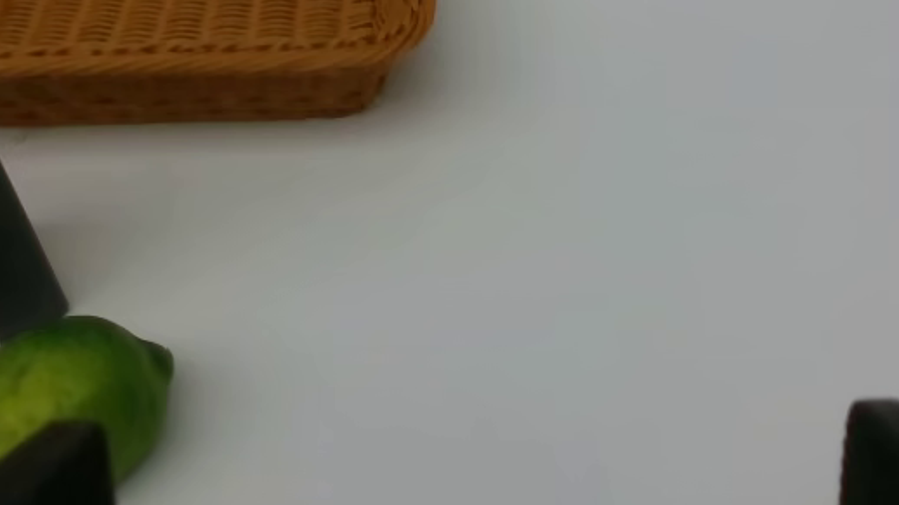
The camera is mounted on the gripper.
Q: Does reaching the green fruit @ (75,368) mean moving the hand left or right? Use a full sentence.
A: Measured against the claw, the green fruit @ (75,368) lies left.
Q: How far should the end effector advance along its axis to be level with the green fruit @ (75,368), in cm? Use a full sentence.
A: Depth-wise, along the approach, the green fruit @ (75,368) lies in front of the fingers by 21.8 cm.
